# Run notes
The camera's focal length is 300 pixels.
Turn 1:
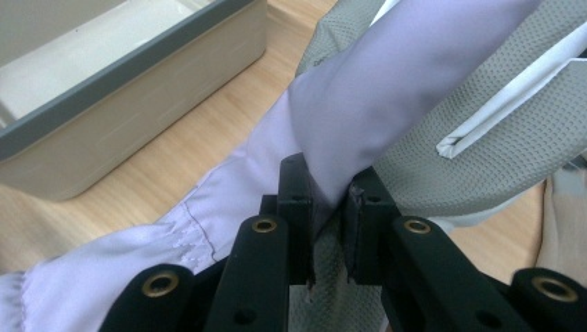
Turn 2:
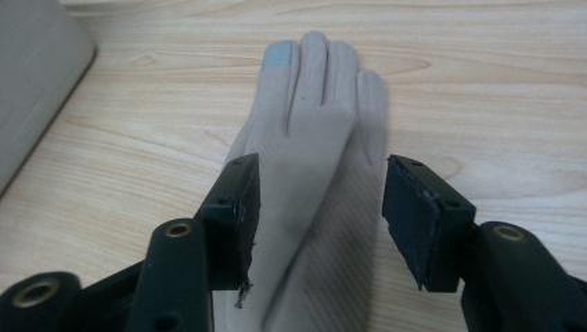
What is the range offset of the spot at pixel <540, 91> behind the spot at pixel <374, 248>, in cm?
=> 3.3 centimeters
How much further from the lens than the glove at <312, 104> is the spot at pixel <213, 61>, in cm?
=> 4.6 centimeters
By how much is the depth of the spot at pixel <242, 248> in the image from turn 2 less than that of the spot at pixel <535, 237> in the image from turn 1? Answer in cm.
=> 15.6 centimeters
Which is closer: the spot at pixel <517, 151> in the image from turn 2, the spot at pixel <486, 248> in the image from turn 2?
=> the spot at pixel <486, 248> in the image from turn 2
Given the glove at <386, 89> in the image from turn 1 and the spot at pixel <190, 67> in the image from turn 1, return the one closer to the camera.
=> the glove at <386, 89> in the image from turn 1
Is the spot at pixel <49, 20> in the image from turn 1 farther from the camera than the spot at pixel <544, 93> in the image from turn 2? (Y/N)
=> Y
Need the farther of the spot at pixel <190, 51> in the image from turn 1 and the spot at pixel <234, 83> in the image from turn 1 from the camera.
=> the spot at pixel <234, 83> in the image from turn 1
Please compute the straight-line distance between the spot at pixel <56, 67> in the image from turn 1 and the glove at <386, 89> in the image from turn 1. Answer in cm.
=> 34.7 centimeters
